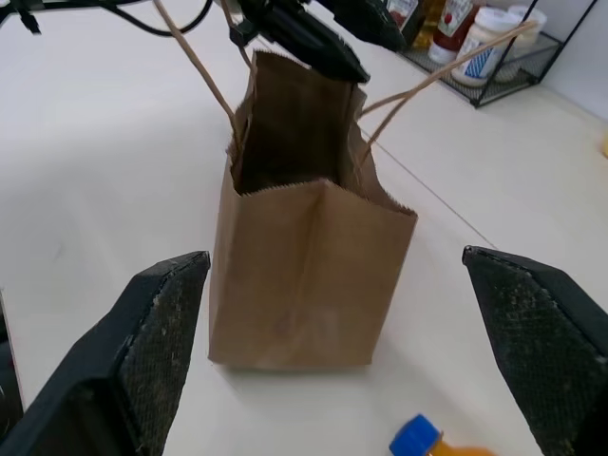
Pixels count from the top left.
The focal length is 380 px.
Operator: Which one's nearer, the point at (x=184, y=332) or the bottle at (x=422, y=442)? Answer in a sentence.
Robot: From the camera's viewpoint, the closer of the point at (x=184, y=332) and the bottle at (x=422, y=442) is the point at (x=184, y=332).
Operator: Is the bag at (x=304, y=275) more in the foreground than the point at (x=36, y=275)?
Robot: Yes.
Operator: Is the point at (x=146, y=347) at less than 13 cm from the camera?
Robot: Yes.
Operator: The point at (x=145, y=316) and the point at (x=320, y=262): which is further from the camera? Answer in a sentence.
Robot: Between the point at (x=145, y=316) and the point at (x=320, y=262), the one lying at greater depth is the point at (x=320, y=262).
